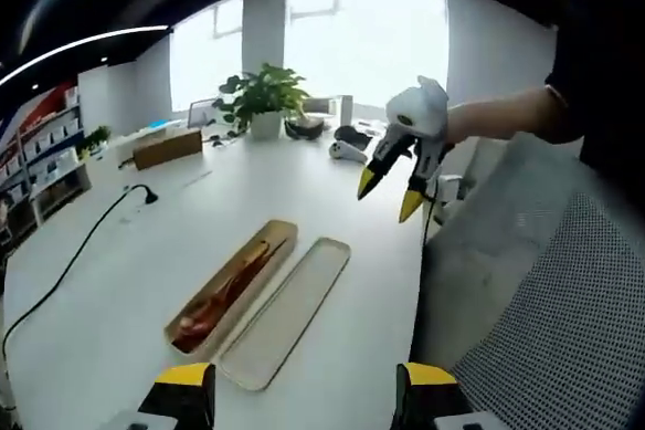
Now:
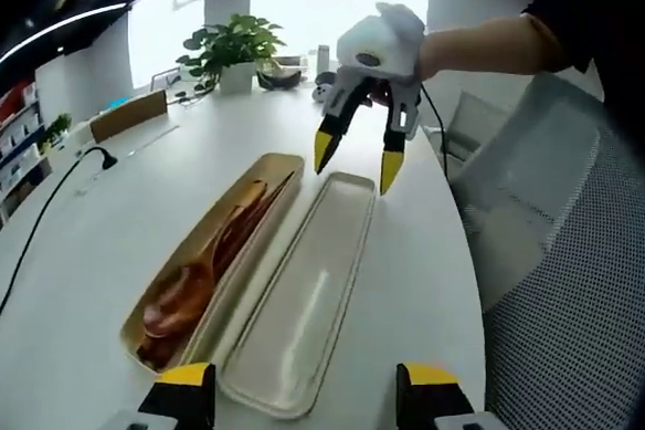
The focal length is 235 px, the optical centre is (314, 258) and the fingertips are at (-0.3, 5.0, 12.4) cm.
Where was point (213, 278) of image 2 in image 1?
[225, 307]
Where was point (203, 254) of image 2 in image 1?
[219, 293]
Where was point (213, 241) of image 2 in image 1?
[226, 285]
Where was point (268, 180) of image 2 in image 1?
[271, 242]
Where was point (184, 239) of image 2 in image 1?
[210, 280]
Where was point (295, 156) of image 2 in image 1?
[292, 224]
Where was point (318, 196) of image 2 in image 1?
[305, 256]
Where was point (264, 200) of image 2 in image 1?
[264, 257]
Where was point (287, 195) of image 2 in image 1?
[283, 253]
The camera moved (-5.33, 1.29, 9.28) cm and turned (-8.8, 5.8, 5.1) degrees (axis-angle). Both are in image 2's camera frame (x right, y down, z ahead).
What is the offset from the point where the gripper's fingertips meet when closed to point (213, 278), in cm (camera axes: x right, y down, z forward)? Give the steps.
In image 1: (225, 307)
Lens distortion: too large to triangulate
Estimated depth: about 14.3 cm
Right of the camera: about -6.6 cm
Down from the camera: about 1.3 cm
Offset = (right, down, depth) - fingertips = (-6.6, 1.3, 14.3) - (-0.3, 5.0, 12.4) = (-6.3, -3.7, 1.9) cm
Is that point where the fingertips would close? no
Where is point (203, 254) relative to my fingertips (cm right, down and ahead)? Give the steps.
In image 1: (219, 293)
Lens distortion: too large to triangulate
Estimated depth: about 15.4 cm
Right of the camera: about -7.9 cm
Down from the camera: about -0.3 cm
Offset = (right, down, depth) - fingertips = (-7.9, -0.3, 15.4) - (-0.3, 5.0, 12.4) = (-7.6, -5.3, 3.0) cm
Is that point where the fingertips would close? no
